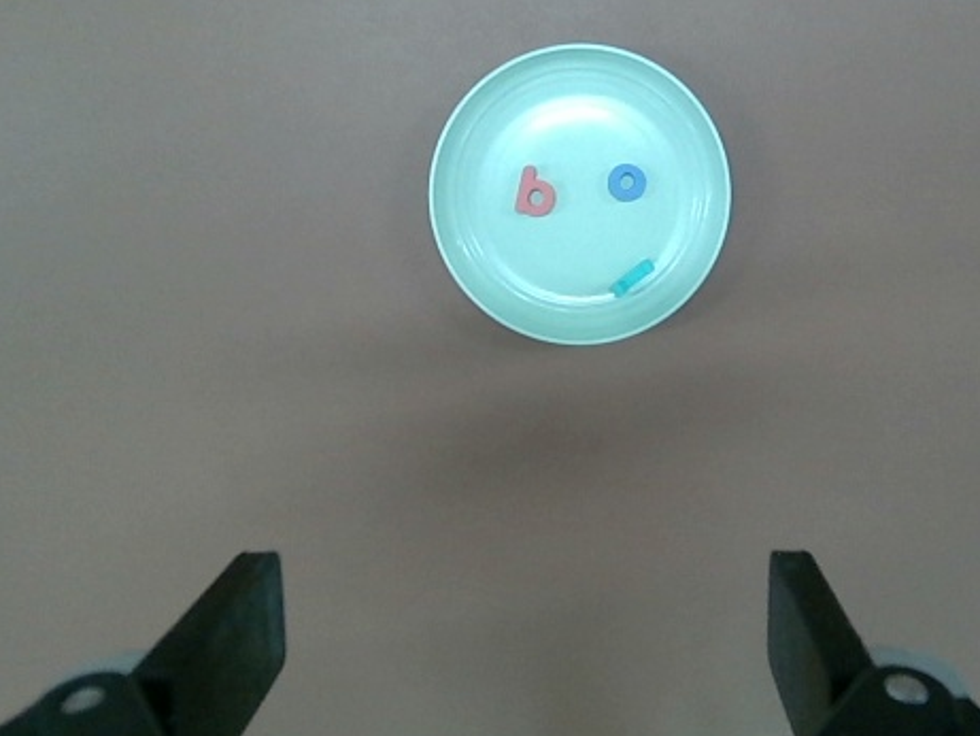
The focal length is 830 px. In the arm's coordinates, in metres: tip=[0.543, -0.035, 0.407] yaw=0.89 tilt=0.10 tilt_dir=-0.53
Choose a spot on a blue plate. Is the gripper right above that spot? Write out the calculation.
Blue plate: at (581, 173)
Where the gripper would land: (556, 241)
Offset right in the picture ≈ 0.018 m
Offset up in the picture ≈ 0.045 m
Picture right, in the arm's axes = (cos(yaw), sin(yaw)) = (cos(0.89), sin(0.89)) = (0.629, 0.777)
Picture up, in the arm's axes = (-sin(yaw), cos(yaw)) = (-0.777, 0.629)
Move = offset right × picture right + offset up × picture up = 0.018 × (0.629, 0.777) + 0.045 × (-0.777, 0.629) = (-0.024, 0.042) m
Goal = tip + move = (0.543, -0.035) + (-0.024, 0.042) = (0.519, 0.007) m
Distance to move = √((-0.024)² + 0.042²) = 0.048 m
Lined up (within 0.02 m)? 0.048 ≥ 0.02, so no
